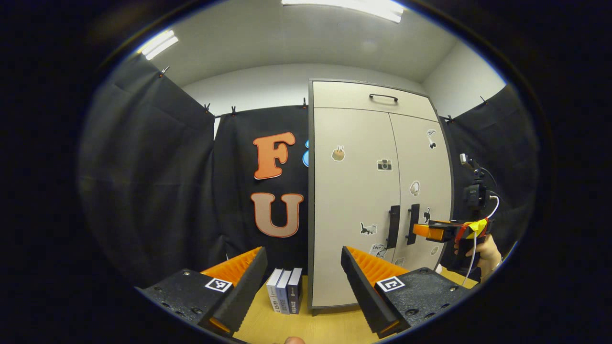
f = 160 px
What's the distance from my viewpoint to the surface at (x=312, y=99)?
Looks like 45.8 centimeters.
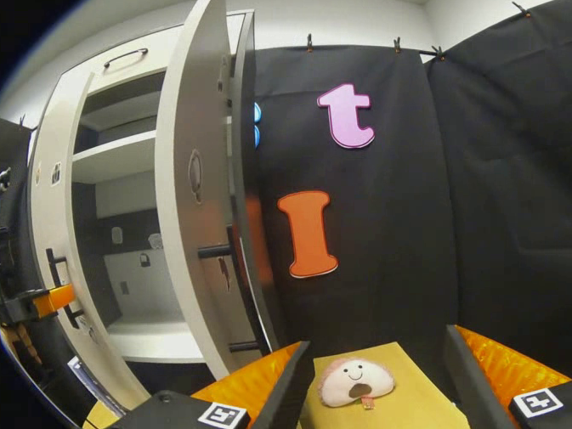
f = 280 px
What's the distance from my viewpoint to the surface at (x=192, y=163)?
Looks like 23.6 centimeters.
